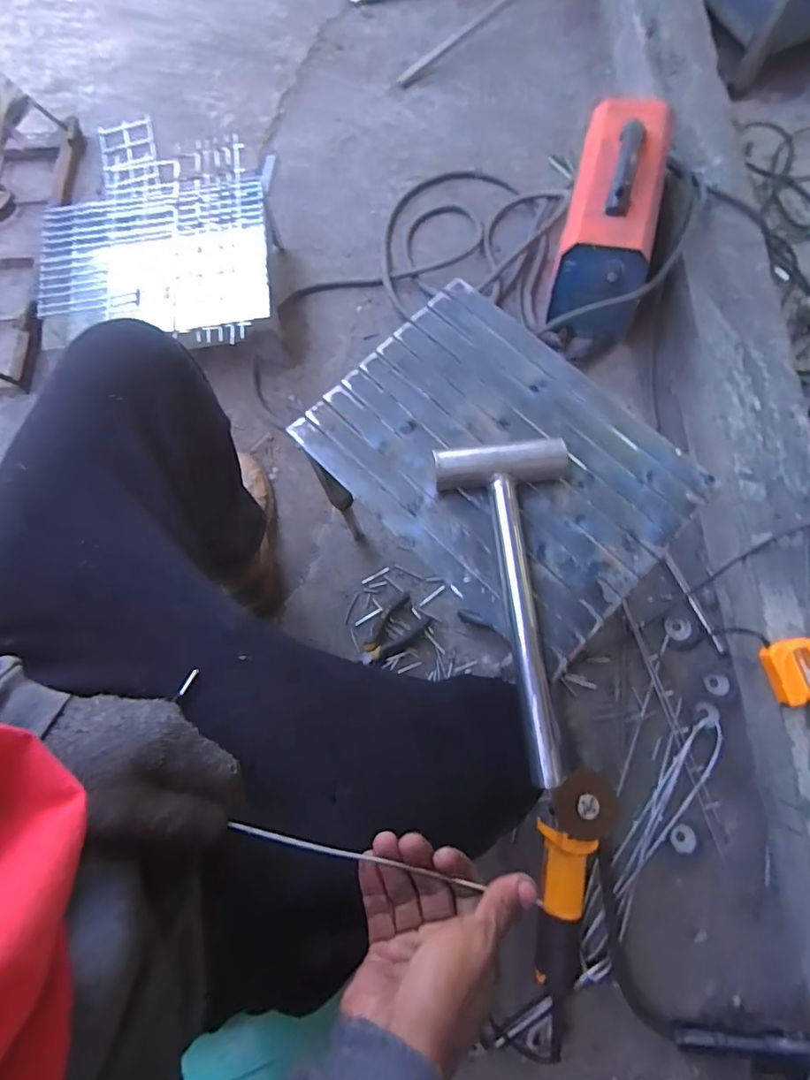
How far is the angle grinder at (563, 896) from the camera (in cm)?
69.8
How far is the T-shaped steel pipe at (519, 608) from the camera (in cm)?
45.0
